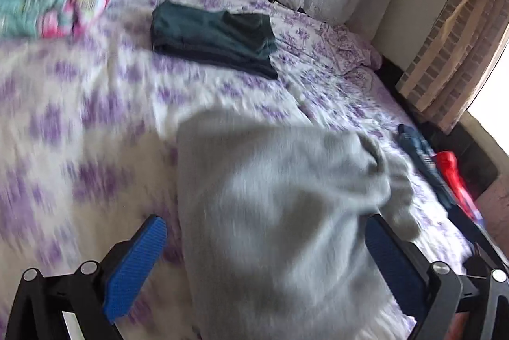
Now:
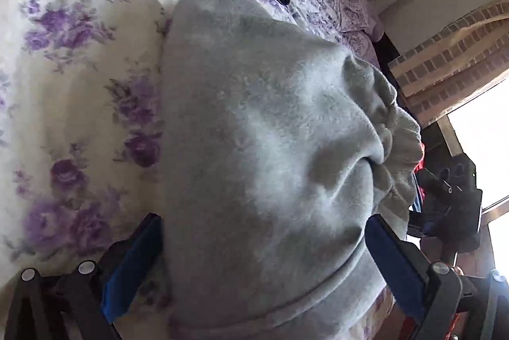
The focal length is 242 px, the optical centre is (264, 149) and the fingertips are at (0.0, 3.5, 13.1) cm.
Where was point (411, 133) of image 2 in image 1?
[401, 174]
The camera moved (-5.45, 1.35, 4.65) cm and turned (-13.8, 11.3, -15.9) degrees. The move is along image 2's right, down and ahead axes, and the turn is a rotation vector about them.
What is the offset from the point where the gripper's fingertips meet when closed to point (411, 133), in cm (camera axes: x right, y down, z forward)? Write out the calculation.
Same point in image 1: (401, 174)
Lens distortion: too large to triangulate
Estimated depth: about 19.4 cm
Right of the camera: about 13.7 cm
Down from the camera: about -1.5 cm
Offset = (right, down, depth) - fingertips = (13.7, -1.5, 19.4) - (0.0, 3.5, 13.1) = (13.7, -5.0, 6.3) cm
Between the fingers? no
